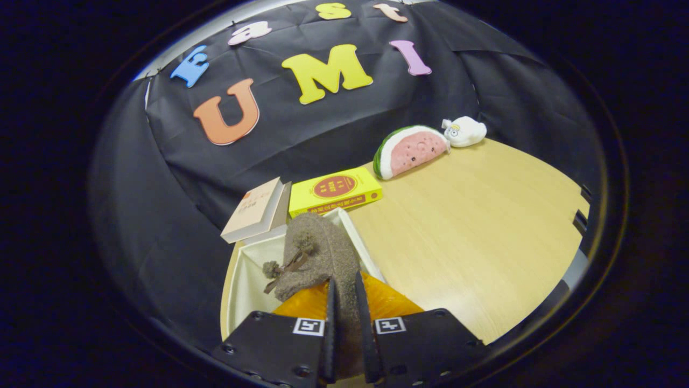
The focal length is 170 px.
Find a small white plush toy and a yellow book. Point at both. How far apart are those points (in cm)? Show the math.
Small white plush toy: pixel (465, 131), depth ≈ 52.5 cm
Yellow book: pixel (345, 189), depth ≈ 50.4 cm
Gap across the image ≈ 54.5 cm
Depth gap = 52.5 − 50.4 = 2.1 cm
Straight-line distance = √(gap across the image² + depth gap²) = √(54.5² + 2.1²) = 54.5 cm
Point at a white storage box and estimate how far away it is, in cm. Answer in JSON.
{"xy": [247, 299], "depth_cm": 18.0}
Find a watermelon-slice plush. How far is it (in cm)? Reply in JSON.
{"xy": [415, 144], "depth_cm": 52.2}
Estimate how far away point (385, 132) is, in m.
0.786
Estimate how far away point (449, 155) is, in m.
0.581
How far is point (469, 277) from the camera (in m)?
0.229
